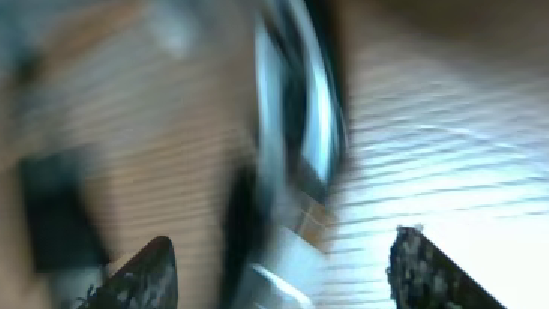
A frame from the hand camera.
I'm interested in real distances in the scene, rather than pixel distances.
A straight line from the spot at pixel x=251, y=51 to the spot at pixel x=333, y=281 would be 86 mm long.
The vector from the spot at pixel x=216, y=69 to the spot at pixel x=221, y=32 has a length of 13 mm.
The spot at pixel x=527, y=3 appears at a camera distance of 124 mm.
